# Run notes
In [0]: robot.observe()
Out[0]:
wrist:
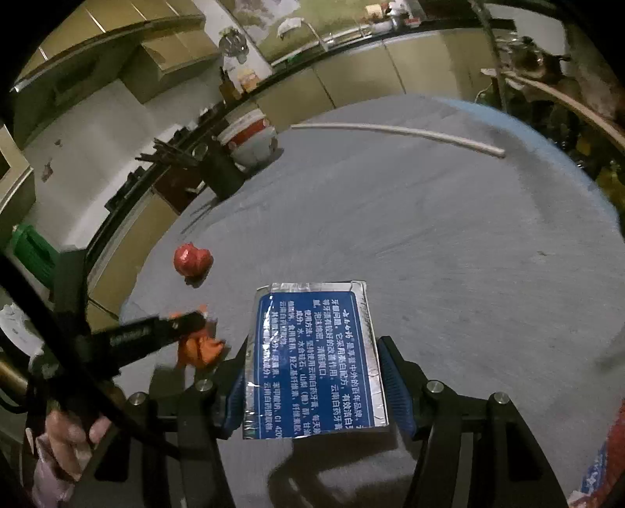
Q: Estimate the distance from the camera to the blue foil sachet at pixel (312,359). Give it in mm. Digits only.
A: 88
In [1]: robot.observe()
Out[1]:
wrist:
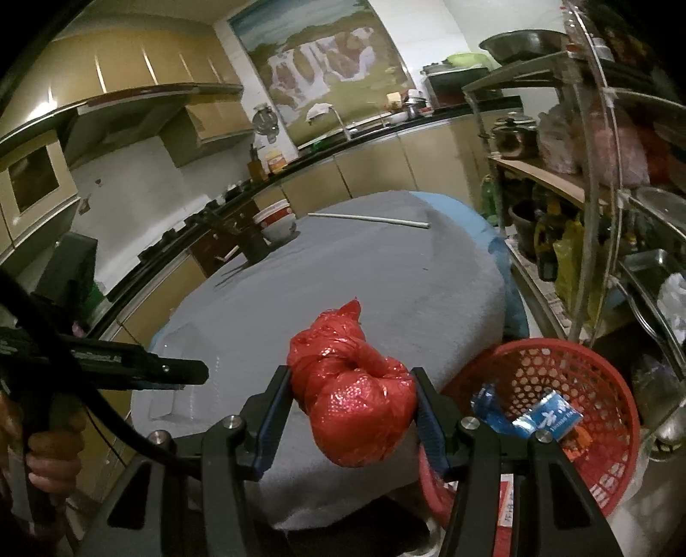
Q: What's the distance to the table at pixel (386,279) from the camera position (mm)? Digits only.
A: 379
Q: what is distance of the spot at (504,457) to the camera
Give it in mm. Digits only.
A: 62
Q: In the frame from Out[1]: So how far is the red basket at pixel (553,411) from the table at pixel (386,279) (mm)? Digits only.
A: 289
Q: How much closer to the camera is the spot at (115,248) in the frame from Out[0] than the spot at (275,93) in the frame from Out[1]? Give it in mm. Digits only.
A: 1144
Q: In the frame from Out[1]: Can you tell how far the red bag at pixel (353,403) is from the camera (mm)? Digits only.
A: 88
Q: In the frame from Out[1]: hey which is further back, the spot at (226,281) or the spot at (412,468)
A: spot at (226,281)
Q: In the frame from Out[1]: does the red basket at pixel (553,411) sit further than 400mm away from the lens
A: Nope
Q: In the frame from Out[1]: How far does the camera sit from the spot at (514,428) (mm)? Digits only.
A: 227
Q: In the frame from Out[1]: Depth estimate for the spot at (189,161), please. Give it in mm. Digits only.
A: 1492
